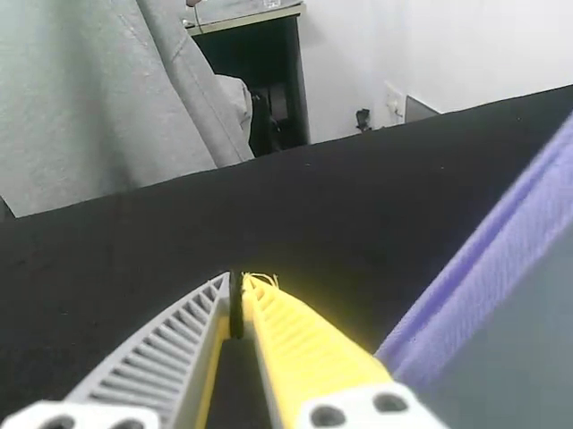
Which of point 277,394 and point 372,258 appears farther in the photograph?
point 372,258

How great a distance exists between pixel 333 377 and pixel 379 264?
7.90 inches

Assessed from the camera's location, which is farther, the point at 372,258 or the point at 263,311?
the point at 372,258

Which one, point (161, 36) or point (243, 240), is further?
point (161, 36)

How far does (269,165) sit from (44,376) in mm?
255

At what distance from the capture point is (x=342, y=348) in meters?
0.10

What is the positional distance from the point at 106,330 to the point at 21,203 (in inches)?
12.56

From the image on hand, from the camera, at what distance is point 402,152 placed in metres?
0.39

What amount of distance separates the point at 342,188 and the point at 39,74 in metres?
0.38

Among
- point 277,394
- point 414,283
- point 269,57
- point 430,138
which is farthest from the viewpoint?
point 269,57

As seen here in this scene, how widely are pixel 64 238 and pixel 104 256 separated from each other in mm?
64

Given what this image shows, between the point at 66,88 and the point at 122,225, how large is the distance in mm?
214

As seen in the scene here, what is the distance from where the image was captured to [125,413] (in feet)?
0.23

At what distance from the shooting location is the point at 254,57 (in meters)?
1.29

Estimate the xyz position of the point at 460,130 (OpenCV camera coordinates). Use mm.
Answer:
(179, -76, 398)

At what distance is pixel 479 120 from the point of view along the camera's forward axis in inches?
16.00

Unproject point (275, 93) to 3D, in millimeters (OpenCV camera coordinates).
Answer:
(-7, -388, 1365)

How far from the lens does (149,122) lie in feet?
1.69

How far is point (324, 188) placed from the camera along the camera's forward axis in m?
0.37

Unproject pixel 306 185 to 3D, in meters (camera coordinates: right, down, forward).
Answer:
(0.027, -0.022, 0.375)

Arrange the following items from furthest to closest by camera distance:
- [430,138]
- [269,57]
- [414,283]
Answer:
1. [269,57]
2. [430,138]
3. [414,283]

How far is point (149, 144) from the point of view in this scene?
52.3cm

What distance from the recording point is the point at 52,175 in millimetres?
509
